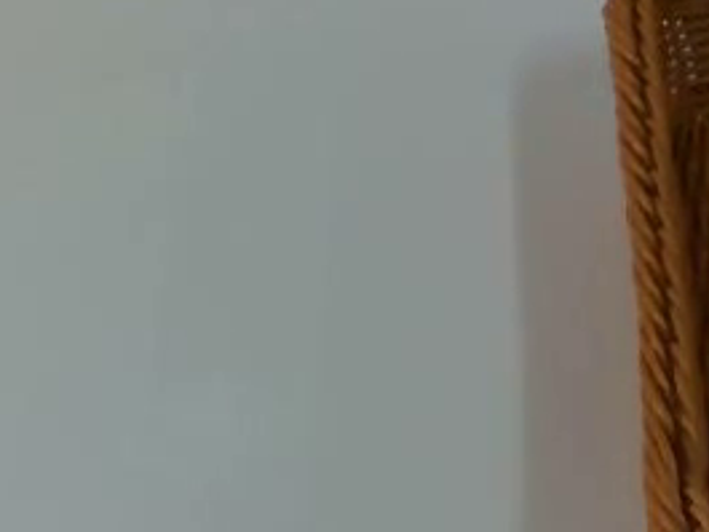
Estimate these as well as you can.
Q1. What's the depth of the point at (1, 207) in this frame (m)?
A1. The camera is 0.586m from the point at (1, 207).

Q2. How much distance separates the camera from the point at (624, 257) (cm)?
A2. Estimated at 57.7cm.

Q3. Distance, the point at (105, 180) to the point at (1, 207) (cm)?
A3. Looks like 3.9cm.

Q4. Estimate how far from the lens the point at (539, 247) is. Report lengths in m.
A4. 0.580m, roughly.

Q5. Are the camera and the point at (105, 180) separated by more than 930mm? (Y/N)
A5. N.

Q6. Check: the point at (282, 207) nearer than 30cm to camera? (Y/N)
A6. N.

